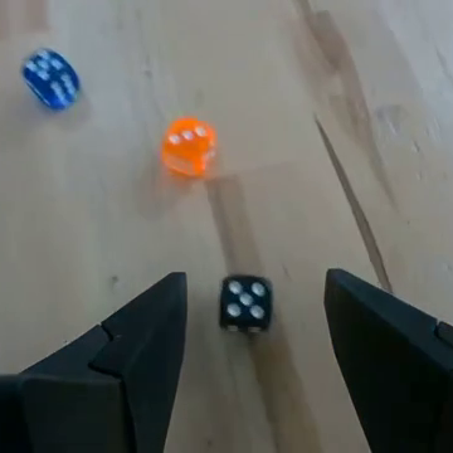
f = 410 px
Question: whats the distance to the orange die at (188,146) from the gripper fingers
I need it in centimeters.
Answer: 5.1

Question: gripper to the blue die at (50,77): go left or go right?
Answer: left

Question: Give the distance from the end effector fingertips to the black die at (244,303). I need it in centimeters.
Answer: 0.6

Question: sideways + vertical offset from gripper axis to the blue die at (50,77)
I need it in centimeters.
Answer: left: 6.9, then up: 5.4

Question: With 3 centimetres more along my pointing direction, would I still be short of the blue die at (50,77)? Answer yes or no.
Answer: yes

